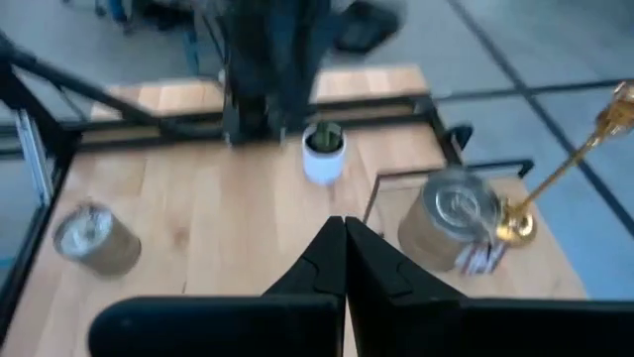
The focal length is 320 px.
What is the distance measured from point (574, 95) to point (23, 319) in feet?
8.713

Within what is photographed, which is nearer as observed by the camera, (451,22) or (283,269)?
(283,269)

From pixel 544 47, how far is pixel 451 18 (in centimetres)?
69.1

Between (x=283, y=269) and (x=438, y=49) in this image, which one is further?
(x=438, y=49)

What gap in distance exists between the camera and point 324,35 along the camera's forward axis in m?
0.213

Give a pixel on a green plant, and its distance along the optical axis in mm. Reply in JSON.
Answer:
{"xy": [324, 150], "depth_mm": 546}

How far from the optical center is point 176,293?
470 millimetres

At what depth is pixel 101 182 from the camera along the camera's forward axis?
57.3 cm

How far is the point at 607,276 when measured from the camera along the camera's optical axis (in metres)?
1.352

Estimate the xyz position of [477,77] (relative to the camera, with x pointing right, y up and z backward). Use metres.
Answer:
(1.056, 0.642, -2.077)

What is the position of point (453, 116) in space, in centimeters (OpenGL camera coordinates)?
(80.4, 35.1, -187.1)

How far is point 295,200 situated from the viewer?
562mm

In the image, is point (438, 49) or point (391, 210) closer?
point (391, 210)

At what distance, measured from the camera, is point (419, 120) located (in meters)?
0.670

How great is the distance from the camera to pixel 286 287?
62mm

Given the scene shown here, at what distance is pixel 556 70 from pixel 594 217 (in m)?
1.144

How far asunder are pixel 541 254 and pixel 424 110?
381 millimetres

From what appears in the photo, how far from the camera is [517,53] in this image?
224.0cm
